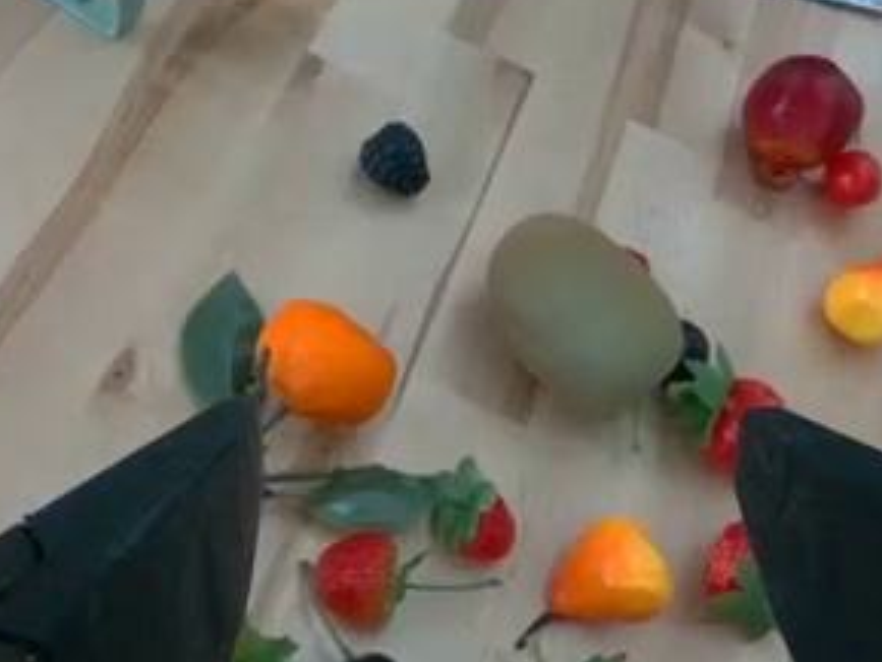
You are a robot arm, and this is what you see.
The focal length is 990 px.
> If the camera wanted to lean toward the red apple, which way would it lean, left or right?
Right
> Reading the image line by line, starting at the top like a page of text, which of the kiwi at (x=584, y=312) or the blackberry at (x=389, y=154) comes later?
The kiwi
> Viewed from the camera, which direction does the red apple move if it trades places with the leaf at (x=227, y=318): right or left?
Left
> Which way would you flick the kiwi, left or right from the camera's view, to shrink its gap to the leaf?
Left
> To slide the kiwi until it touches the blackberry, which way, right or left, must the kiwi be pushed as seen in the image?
Left
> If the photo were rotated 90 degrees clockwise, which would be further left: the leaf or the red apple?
The leaf
